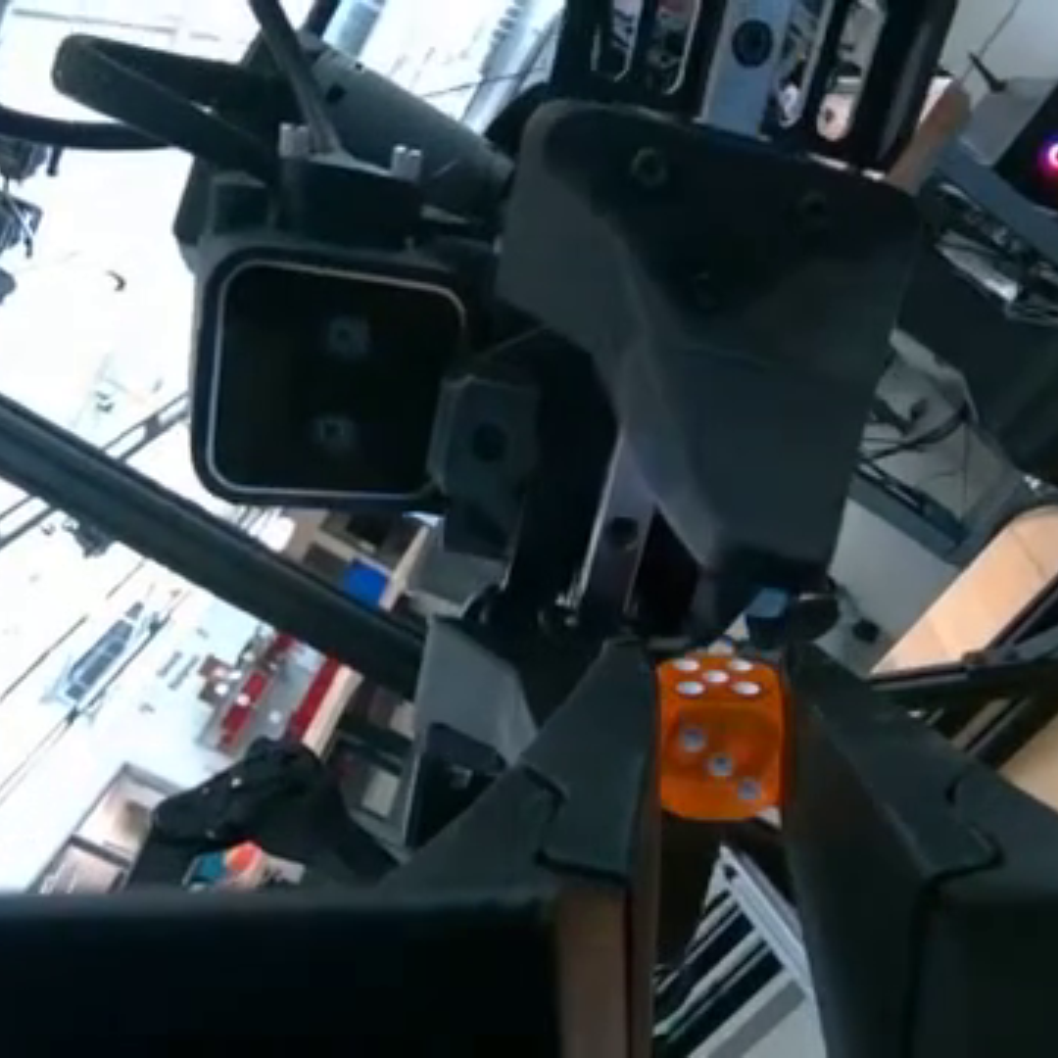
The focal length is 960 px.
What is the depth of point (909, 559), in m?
2.43
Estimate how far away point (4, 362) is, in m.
3.63
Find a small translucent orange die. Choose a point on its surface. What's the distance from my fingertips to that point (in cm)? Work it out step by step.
Where the fingertips would meet: pixel (724, 685), depth ≈ 10.9 cm
Small translucent orange die: pixel (718, 736), depth ≈ 9.8 cm
Forward = object depth - fingertip depth = 9.8 - 10.9 = -1.1 cm
Right of the fingertips ≈ -0.2 cm
Down from the fingertips ≈ 0.3 cm
Distance = sqrt(forward^2 + right^2 + down^2) = sqrt((-1.1)^2 + (-0.2)^2 + 0.3^2) = 1.2 cm
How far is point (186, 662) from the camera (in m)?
4.91
